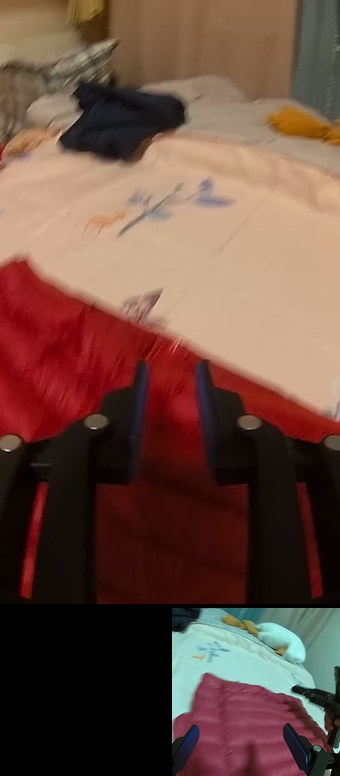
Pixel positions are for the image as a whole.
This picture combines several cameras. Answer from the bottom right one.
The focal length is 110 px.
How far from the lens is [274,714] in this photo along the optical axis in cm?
23.1

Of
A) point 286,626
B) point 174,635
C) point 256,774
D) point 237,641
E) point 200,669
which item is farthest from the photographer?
point 286,626

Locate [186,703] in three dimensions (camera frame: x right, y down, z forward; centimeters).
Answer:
(-15.6, 2.6, 22.5)

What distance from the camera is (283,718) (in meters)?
0.234

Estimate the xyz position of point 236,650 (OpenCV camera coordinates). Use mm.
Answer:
(-104, -231, 605)

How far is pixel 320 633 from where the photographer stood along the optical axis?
141.4 cm

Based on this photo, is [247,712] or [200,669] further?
[200,669]

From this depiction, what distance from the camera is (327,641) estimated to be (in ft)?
4.243

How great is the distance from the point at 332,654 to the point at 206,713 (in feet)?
5.241

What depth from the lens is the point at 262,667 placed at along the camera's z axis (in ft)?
2.061

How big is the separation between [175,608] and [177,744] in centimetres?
67.1

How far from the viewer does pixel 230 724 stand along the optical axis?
0.574 ft

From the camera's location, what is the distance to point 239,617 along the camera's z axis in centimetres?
118.4

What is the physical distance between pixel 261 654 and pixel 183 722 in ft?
2.106

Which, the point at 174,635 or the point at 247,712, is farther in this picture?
the point at 174,635

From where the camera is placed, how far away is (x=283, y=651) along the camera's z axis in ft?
2.787

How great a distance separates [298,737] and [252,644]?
670 mm

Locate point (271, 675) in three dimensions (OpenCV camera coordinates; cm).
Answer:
(8.3, -9.0, 61.2)

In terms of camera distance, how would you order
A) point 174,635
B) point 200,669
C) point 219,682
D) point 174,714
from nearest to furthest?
point 174,714 < point 219,682 < point 200,669 < point 174,635

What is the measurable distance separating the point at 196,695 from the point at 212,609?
1245mm

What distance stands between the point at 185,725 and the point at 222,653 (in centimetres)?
42.9

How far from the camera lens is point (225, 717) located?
7.14 inches

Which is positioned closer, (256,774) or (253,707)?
(256,774)
